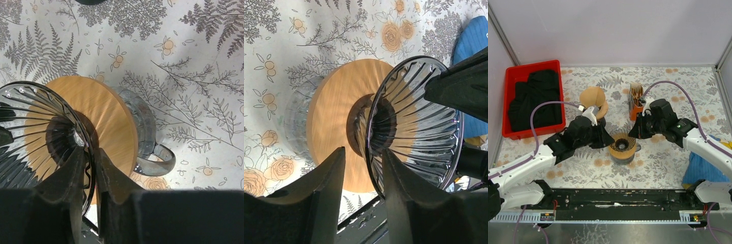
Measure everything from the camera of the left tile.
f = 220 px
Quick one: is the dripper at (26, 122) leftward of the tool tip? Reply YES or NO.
YES

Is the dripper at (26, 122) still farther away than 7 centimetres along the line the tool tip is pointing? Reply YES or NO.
NO

